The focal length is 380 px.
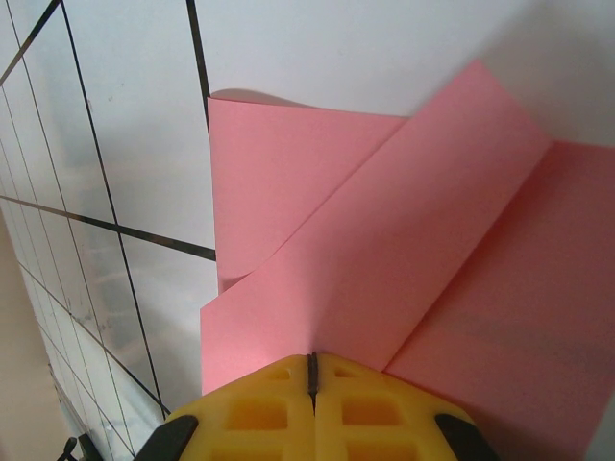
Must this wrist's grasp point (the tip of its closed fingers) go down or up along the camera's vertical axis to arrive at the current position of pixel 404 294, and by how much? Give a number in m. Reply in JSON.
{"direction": "up", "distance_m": 0.023}

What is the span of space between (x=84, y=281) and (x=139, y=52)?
0.667ft

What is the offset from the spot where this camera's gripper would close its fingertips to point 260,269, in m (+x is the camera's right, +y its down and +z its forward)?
(-0.014, -0.025, 0.007)

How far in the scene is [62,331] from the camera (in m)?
0.417

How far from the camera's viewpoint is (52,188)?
26.3 centimetres

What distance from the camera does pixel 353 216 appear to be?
0.241 feet

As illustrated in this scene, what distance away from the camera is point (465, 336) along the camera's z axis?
6.3 centimetres

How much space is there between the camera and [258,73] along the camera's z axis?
83 mm

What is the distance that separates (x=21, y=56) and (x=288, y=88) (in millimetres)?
240

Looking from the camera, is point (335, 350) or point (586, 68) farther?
point (335, 350)

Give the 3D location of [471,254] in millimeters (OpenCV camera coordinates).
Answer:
(26, 3, 59)

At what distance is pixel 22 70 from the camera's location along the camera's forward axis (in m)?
0.237

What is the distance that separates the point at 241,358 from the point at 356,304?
57 mm

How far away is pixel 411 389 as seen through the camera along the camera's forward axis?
0.233ft

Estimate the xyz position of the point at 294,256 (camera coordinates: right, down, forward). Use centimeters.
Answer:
(-0.3, 0.5, 8.9)

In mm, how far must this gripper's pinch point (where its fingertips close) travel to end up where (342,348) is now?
14

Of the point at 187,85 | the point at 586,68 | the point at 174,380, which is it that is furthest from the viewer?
the point at 174,380

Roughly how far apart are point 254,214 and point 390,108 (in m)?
0.046

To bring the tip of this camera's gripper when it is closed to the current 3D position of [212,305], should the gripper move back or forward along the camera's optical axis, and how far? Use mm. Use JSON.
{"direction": "forward", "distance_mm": 32}

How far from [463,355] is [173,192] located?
0.335 ft

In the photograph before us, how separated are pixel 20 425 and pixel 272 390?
795mm

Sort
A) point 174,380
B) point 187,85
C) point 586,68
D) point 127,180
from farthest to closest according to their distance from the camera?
point 174,380 > point 127,180 > point 187,85 > point 586,68

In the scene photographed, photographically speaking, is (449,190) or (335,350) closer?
(449,190)

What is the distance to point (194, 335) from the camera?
0.148 meters

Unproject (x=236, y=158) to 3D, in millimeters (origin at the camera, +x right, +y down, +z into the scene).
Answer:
(-18, -19, 96)

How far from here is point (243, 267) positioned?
106 mm
